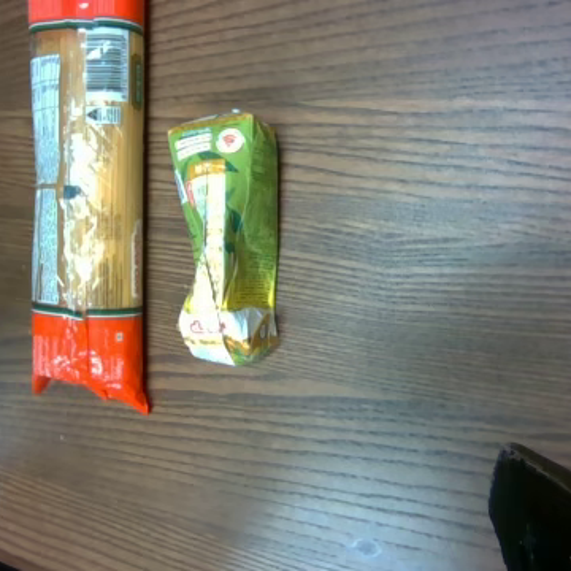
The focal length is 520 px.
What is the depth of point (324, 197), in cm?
29.9
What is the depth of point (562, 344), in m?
0.26
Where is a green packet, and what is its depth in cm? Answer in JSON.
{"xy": [224, 143], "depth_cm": 27.6}
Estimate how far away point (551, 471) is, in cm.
7.9
